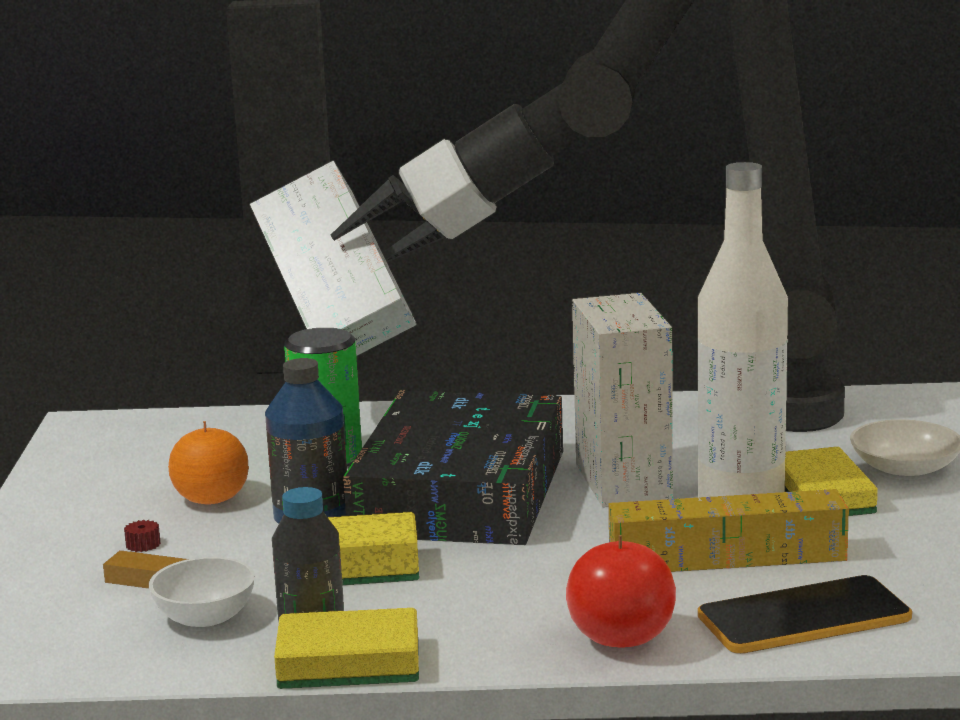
How far from the box located at 460,464 is the bottle located at 306,556?
a: 35 cm
b: 16 cm
c: 24 cm

c: 24 cm

Work out how far the box located at 460,464 is from the camera's viewpoint.
a: 110 cm
b: 239 cm
c: 162 cm

c: 162 cm

The gear located at 142,535 — depth?
a: 252 cm
b: 161 cm

b: 161 cm

How far does the camera sit from the bottle located at 306,556?
a: 72 cm
b: 143 cm
c: 37 cm

b: 143 cm

What distance separates the point at 110,574 from the camera?
a: 156 cm
b: 263 cm

a: 156 cm

What depth does the camera see the point at 626,582 at?
a: 88 cm
b: 139 cm

b: 139 cm

